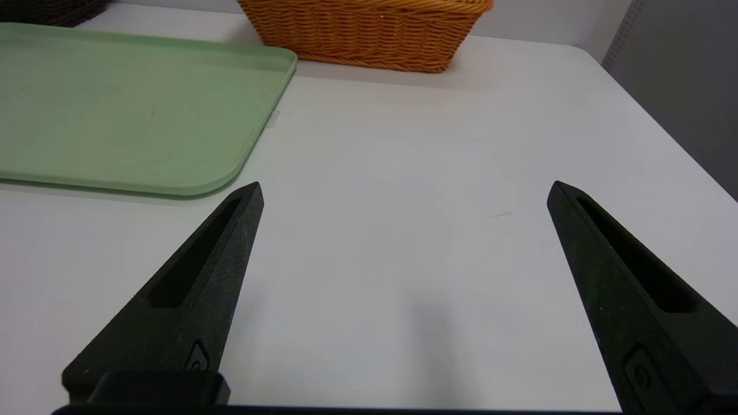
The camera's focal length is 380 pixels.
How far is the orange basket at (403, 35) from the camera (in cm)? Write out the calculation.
Real size ≈ 23.9 cm
Opposite edges: (259, 36), (466, 36)
Size in pixels = 466 − 259 = 207 px
Distance from the camera = focal length × real size ÷ size in pixels = 380 × 23.9 ÷ 207 = 43.9 cm
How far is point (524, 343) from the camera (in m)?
0.199
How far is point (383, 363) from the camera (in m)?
0.186
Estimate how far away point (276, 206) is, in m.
0.265
